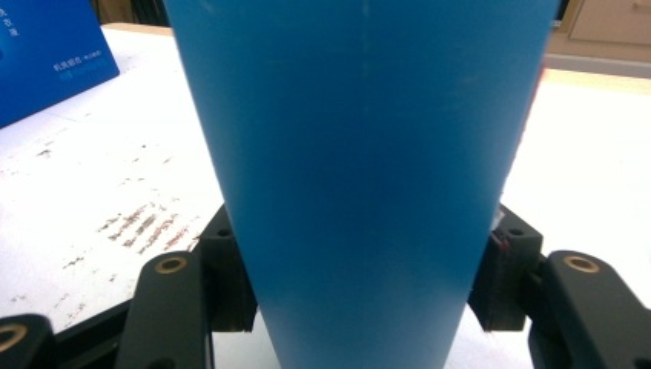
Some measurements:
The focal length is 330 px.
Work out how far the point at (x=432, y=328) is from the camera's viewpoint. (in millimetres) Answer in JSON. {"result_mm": 73}
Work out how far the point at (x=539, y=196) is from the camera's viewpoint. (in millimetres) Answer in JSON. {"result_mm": 230}
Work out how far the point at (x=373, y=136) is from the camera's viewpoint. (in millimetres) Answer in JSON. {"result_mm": 45}
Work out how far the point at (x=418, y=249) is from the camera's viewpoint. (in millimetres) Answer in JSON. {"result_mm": 57}
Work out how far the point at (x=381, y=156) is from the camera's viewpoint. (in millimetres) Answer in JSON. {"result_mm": 47}
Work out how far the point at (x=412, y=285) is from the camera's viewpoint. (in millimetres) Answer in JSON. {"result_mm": 63}
